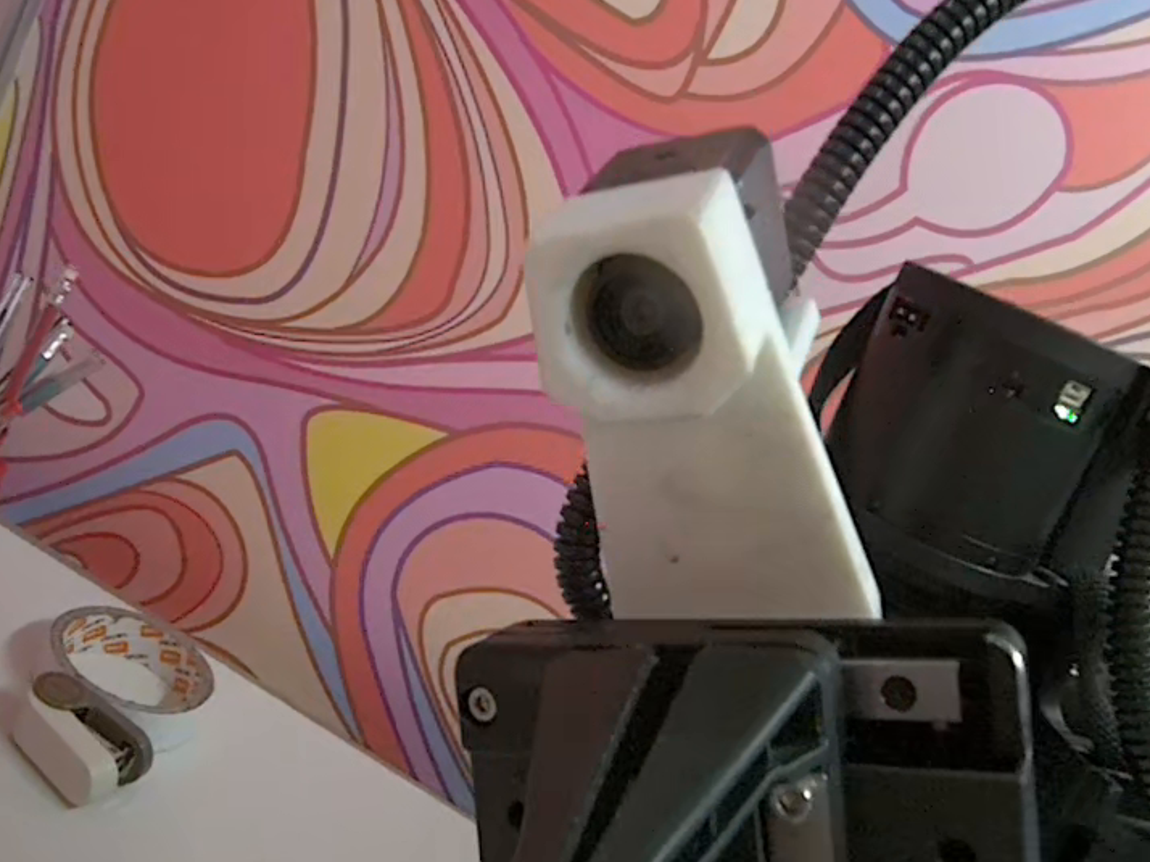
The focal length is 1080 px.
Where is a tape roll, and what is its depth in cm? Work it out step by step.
Pixel: (124, 653)
Edges: (74, 609), (195, 712)
Apparent size = √((195 − 74)² + (712 − 609)²) = 159 px
True size ≈ 8.8 cm
Distance = focal length × true size ÷ apparent size = 1080 × 8.8 ÷ 159 = 59.8 cm
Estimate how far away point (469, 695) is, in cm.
20.7
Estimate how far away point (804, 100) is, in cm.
65.2
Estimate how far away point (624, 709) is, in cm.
17.2
